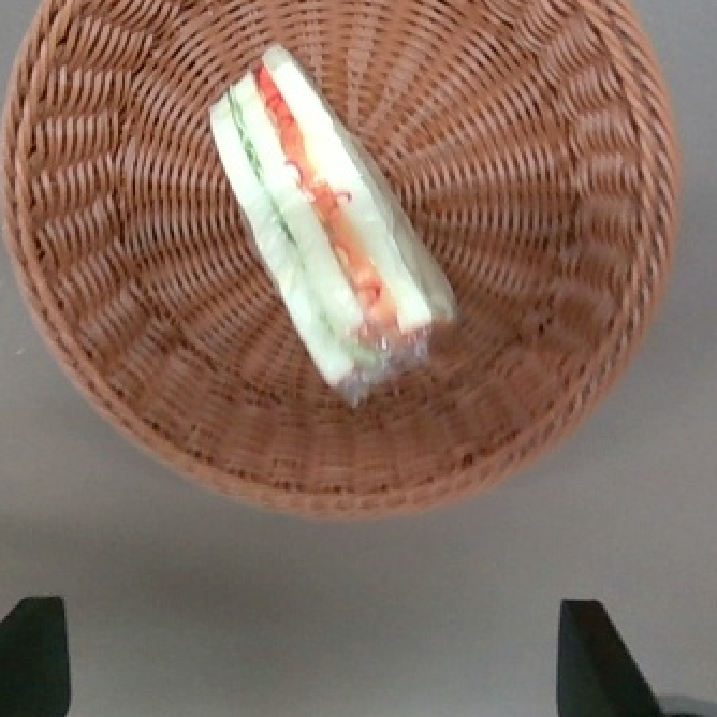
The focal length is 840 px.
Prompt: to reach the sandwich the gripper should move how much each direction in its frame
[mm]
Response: 5 mm to the right, 51 mm up and 151 mm forward

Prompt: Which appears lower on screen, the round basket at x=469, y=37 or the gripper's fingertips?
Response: the gripper's fingertips

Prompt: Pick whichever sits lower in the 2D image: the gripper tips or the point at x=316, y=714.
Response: the point at x=316, y=714

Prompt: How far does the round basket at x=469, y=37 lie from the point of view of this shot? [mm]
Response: 371 mm

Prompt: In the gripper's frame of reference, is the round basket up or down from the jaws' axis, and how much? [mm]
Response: 152 mm up

